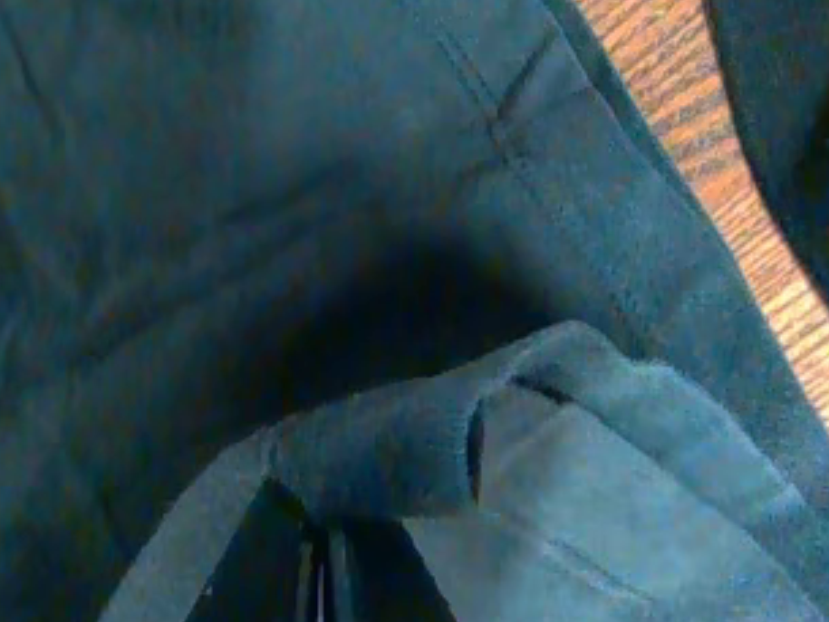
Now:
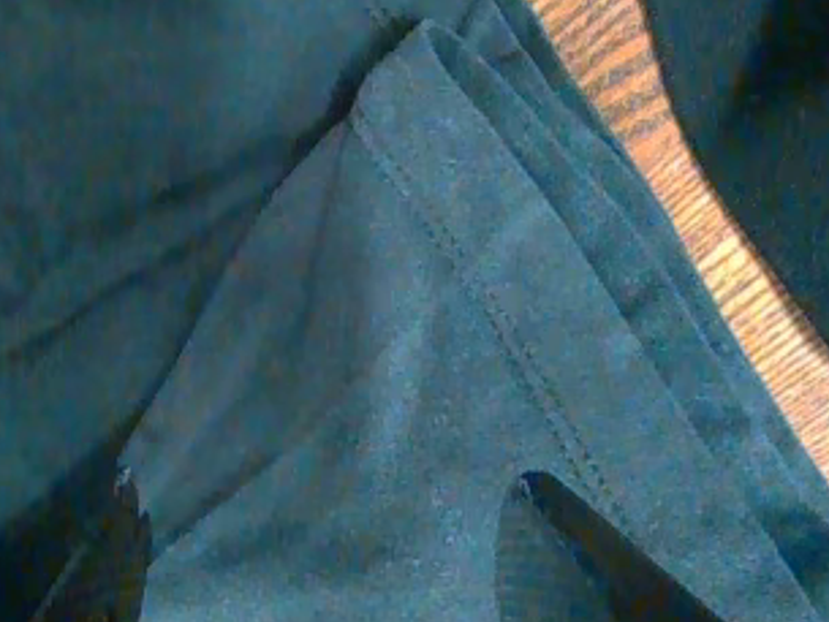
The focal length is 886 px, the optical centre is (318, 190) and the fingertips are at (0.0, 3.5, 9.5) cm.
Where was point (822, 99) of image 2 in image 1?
out of view
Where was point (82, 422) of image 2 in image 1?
[135, 433]
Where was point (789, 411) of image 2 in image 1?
out of view
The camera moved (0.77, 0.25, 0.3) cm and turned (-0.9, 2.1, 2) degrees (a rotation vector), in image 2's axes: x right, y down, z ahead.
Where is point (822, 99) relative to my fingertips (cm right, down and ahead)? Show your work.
Same point in image 1: out of view, so can't triangulate
Estimated depth ≈ 15.0 cm
Right of the camera = (x - centre x) * depth / focal length = (822 - 318) * 15.0 / 886 = 8.5 cm
Down from the camera = (y - centre y) * depth / focal length = (99 - 190) * 15.0 / 886 = -1.5 cm
From the fingertips = (right, down, depth) - fingertips = (8.5, -1.5, 15.0) - (0.0, 3.5, 9.5) = (8.5, -5.0, 5.5) cm
Between the fingers? no
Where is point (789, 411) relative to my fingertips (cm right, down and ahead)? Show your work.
Same point in image 1: out of view, so can't triangulate
Estimated depth ≈ 16.8 cm
Right of the camera = (x - centre x) * depth / focal length = (789 - 318) * 16.8 / 886 = 8.9 cm
Down from the camera = (y - centre y) * depth / focal length = (411 - 190) * 16.8 / 886 = 4.2 cm
From the fingertips = (right, down, depth) - fingertips = (8.9, 4.2, 16.8) - (0.0, 3.5, 9.5) = (8.9, 0.7, 7.3) cm
Between the fingers? no
